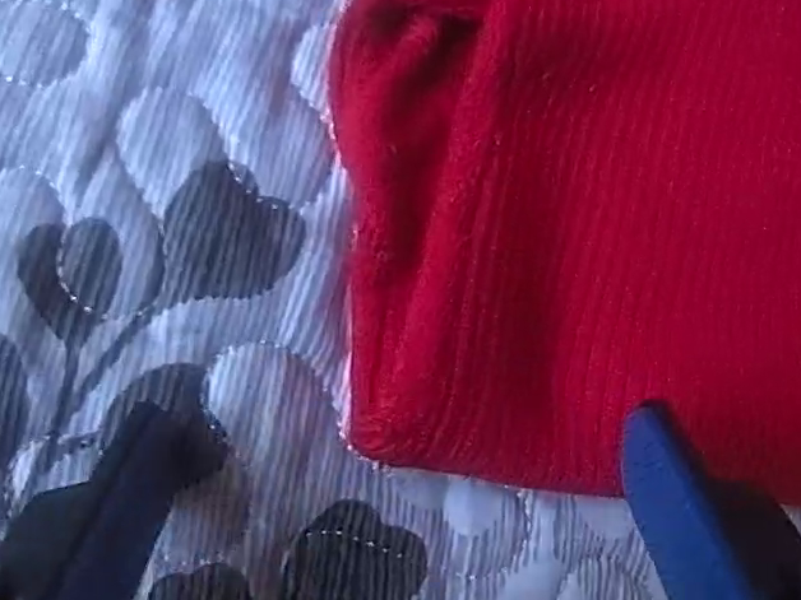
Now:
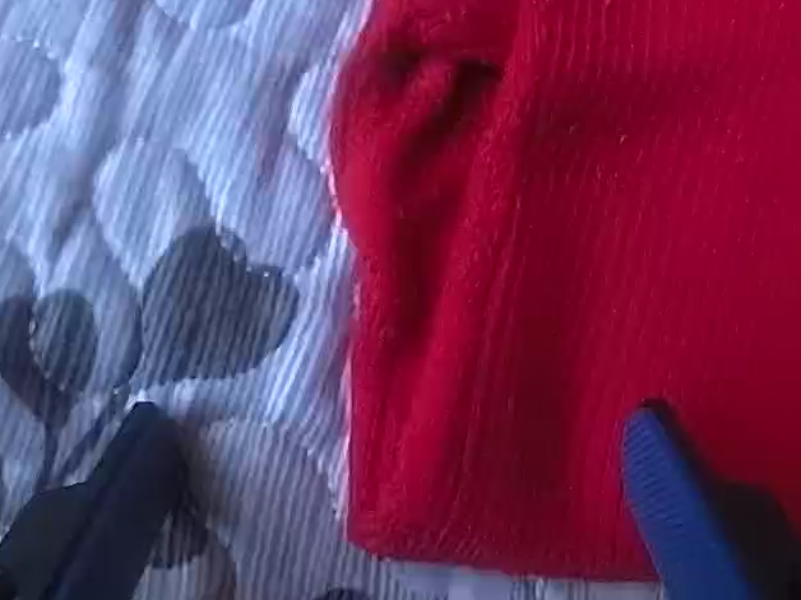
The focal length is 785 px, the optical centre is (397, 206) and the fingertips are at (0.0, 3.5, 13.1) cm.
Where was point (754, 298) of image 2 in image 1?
[720, 233]
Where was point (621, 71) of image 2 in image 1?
[590, 25]
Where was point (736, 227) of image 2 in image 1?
[700, 168]
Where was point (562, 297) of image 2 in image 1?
[541, 225]
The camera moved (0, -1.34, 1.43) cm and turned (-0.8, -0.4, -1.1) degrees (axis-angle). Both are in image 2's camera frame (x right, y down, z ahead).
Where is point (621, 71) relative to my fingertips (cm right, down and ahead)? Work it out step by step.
Same point in image 1: (590, 25)
Lens distortion: small
With the camera's turn undone = (590, 25) rotated by (0.8, 0.4, 1.1) degrees = (600, 17)
Shift in y = 17 − 71 = -54 px
Pixels from centre = 17 − 206 = -189 px
Depth = (focal length × move down − pixels from centre × move ahead) / shift = (785 × (-1.34) − (-189) × 1.43) / (-54) = (-1051.9 − (-270.27)) / (-54) = -781.63 / (-54) = 14.5 cm
Right of the camera ≈ 4.3 cm
Down from the camera ≈ -2.6 cm
From the fingertips = (right, down, depth) − fingertips = (4.3, -2.6, 14.5) − (0.0, 3.5, 13.1) = (4.3, -6.1, 1.4) cm
If I closed now, would that point be between the fingertips? no
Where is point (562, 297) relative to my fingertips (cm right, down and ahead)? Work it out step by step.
Same point in image 1: (541, 225)
Lens distortion: small
With the camera's turn undone = (541, 225) rotated by (0.8, 0.4, 1.1) degrees = (546, 217)
Shift in y = 217 − 297 = -80 px
Pixels from centre = 217 − 206 = 11 px
Depth = (focal length × move down − pixels from centre × move ahead) / shift = (785 × (-1.34) − 11 × 1.43) / (-80) = (-1051.9 − 15.73) / (-80) = -1067.63 / (-80) = 13.3 cm
Right of the camera = (x − centre x) × depth / focal length = (562 − 397) × 13.3 / 785 = 2.8 cm
Down from the camera = (y − centre y) × depth / focal length = (297 − 206) × 13.3 / 785 = 1.5 cm
From the fingertips = (right, down, depth) − fingertips = (2.8, 1.5, 13.3) − (0.0, 3.5, 13.1) = (2.8, -2.0, 0.2) cm
If I closed now, would that point be between the fingertips? maybe
